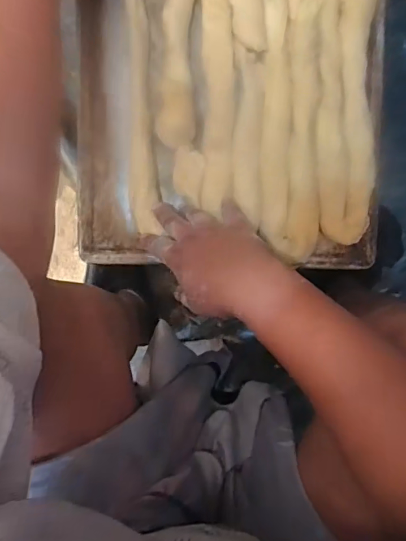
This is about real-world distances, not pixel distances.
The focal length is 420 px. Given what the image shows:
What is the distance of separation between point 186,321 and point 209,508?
376 mm

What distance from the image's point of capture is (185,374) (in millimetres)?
555

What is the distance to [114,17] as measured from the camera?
46.1cm

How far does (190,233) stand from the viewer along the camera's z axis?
0.384m

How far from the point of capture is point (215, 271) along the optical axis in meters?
0.325

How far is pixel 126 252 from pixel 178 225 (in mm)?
102

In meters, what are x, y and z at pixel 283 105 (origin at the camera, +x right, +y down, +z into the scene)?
(0.085, -0.172, 0.426)

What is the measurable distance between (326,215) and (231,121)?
13.9cm

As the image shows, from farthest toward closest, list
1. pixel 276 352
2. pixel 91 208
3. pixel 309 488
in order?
1. pixel 91 208
2. pixel 309 488
3. pixel 276 352

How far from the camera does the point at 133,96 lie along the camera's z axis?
45.3 centimetres

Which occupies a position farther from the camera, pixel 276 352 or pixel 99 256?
pixel 99 256

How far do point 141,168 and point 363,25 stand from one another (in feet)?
0.896

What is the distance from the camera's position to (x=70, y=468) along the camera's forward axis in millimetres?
338

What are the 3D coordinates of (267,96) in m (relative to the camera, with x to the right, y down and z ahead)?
(0.068, -0.181, 0.428)

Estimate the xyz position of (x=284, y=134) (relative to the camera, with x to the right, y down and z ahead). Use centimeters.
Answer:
(8.7, -14.3, 42.9)

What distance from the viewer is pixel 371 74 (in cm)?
43.3

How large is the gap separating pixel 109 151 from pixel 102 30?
5.01 inches

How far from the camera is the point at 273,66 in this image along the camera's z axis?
42.4cm

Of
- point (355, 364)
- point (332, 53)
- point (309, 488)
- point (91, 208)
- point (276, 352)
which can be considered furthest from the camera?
point (91, 208)

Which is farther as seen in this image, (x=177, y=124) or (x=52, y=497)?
(x=177, y=124)

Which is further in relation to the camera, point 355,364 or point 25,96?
point 25,96

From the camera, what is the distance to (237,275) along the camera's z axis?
0.316 metres

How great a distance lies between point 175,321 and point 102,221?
354mm
